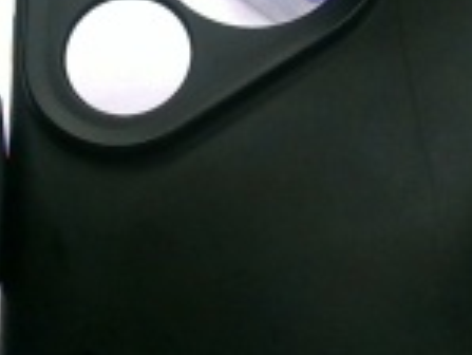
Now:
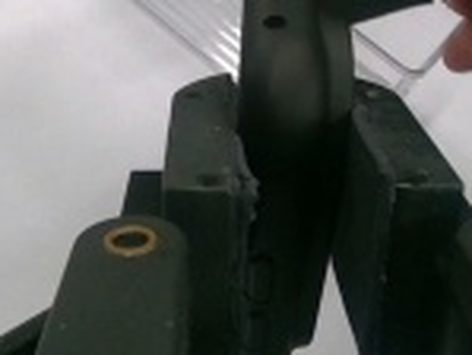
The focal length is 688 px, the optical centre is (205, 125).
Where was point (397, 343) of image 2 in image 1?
on the gripper
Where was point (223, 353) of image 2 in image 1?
on the gripper
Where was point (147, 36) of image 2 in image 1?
hidden
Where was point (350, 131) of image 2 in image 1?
on the gripper
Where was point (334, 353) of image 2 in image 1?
out of view
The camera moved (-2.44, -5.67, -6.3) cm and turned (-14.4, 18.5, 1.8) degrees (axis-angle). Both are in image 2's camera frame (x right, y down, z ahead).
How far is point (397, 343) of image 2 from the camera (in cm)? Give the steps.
Match in image 1: it moves with the camera, so can't triangulate
Estimated depth ~ 7.8 cm
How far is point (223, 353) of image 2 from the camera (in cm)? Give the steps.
Match in image 1: it moves with the camera, so can't triangulate
Estimated depth ~ 7.6 cm
